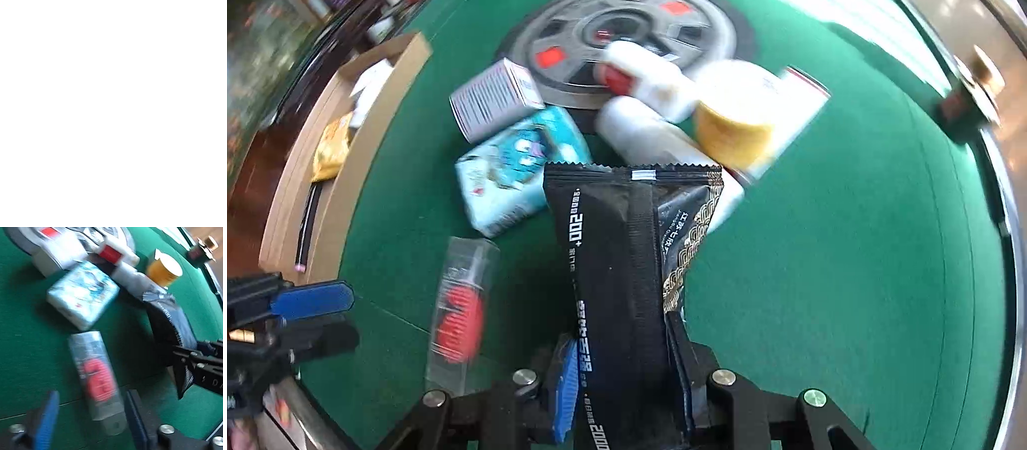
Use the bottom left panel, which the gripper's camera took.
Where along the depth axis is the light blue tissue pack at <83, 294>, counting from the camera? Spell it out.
Nineteen centimetres

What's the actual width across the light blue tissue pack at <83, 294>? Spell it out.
Six centimetres

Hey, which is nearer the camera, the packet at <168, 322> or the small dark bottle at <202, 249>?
The packet

